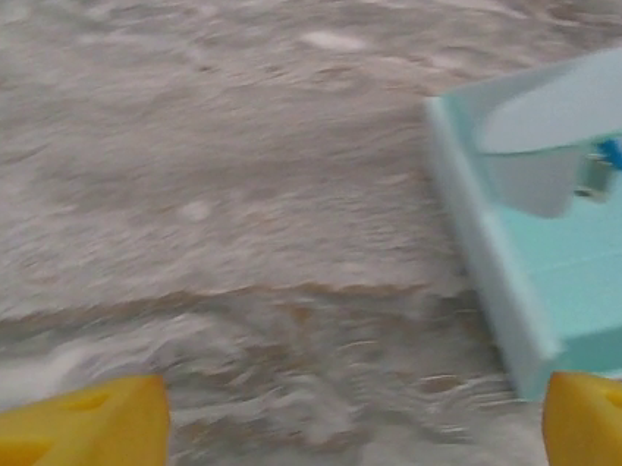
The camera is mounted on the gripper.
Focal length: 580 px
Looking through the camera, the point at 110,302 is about 8.5 in away.
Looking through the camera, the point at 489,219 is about 6.8 in away.
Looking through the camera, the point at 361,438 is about 7.3 in away.
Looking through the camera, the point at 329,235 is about 8.9 in away.
